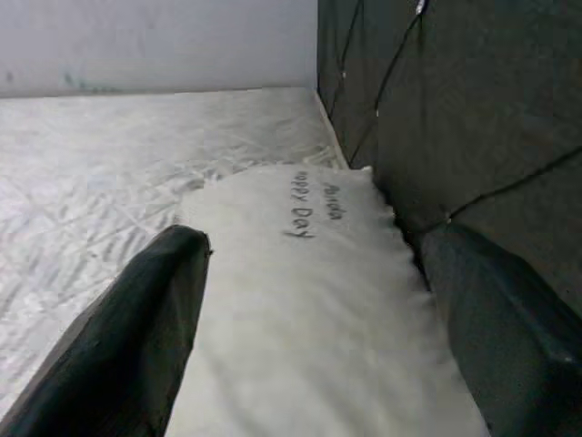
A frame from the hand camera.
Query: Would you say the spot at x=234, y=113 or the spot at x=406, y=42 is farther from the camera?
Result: the spot at x=234, y=113
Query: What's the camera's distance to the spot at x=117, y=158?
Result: approximately 35.5 inches
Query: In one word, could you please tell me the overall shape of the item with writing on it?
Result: Rectangular
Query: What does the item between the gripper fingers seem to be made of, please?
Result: White fabric
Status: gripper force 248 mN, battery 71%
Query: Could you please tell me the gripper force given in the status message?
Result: 248 mN
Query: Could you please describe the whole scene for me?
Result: A white pillow with handwriting on it lies on a pale, wrinkled surface, next to a dark panel with lines across it. A pale wall is visible at the back. Two dark gripper fingers reach in from the lower left and right.
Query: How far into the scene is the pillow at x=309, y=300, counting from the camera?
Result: approximately 13.1 inches
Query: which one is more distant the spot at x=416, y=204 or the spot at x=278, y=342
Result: the spot at x=416, y=204
